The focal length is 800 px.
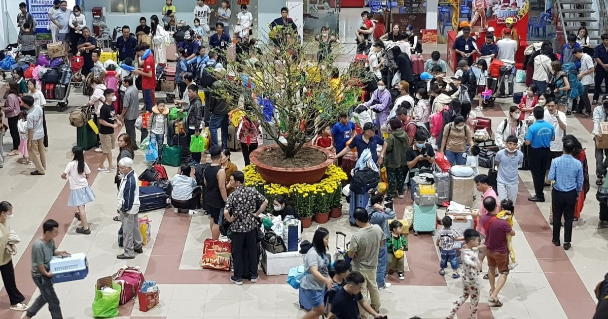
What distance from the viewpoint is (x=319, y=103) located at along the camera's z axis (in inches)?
485

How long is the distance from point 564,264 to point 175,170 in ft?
23.4

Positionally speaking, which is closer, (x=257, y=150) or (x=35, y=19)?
(x=257, y=150)

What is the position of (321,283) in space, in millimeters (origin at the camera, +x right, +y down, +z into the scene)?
(201, 1443, 9266)

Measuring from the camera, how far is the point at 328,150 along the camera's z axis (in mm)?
13234

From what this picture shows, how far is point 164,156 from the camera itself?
14.9 m

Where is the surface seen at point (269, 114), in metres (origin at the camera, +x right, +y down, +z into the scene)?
(-0.60, -0.76, 13.55)

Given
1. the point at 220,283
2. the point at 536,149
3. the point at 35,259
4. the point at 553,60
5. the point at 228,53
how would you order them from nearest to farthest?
1. the point at 35,259
2. the point at 220,283
3. the point at 536,149
4. the point at 553,60
5. the point at 228,53

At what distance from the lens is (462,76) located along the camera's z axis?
1728 cm

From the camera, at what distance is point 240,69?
15.0 meters

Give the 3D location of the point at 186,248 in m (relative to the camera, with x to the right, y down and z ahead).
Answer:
(-1.72, 1.30, 11.72)

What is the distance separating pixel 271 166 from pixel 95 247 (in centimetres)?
289

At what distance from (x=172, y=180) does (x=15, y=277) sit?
3.02 metres

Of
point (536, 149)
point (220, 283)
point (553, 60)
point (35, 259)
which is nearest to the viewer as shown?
point (35, 259)

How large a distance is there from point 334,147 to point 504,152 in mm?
2949

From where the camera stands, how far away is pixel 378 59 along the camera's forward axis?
59.3 feet

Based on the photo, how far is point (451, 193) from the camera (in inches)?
517

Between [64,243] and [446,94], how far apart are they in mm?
7308

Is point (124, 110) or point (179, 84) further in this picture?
point (179, 84)

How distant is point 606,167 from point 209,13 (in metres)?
14.7

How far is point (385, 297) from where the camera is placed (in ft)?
34.0

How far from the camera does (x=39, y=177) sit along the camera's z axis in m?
14.5

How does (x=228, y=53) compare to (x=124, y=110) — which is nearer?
(x=124, y=110)
